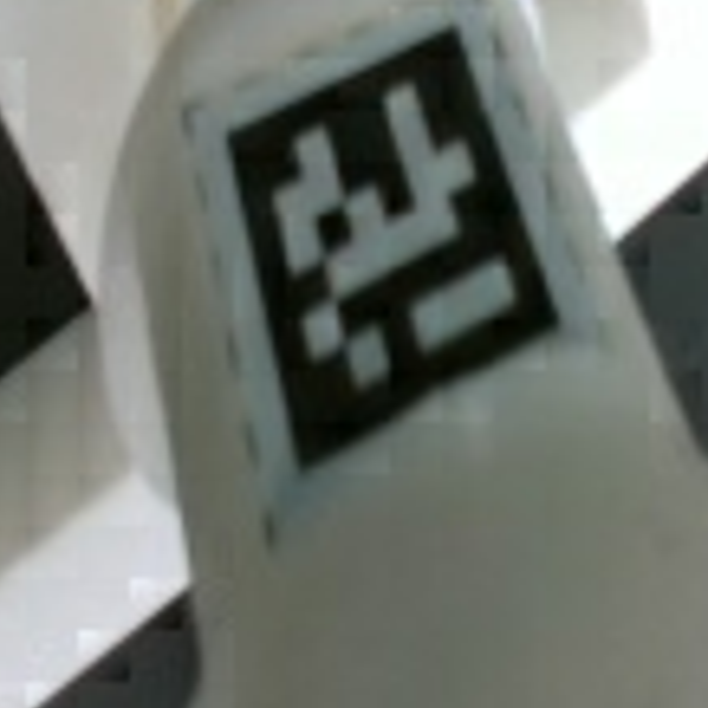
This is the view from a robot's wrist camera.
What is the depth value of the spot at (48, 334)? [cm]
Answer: 20
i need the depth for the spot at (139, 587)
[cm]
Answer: 19
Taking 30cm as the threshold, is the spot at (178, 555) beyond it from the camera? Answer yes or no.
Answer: no
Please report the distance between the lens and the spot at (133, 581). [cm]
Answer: 19
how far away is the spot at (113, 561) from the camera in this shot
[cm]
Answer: 19
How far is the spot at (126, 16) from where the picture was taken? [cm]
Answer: 11
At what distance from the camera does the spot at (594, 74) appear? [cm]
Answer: 17
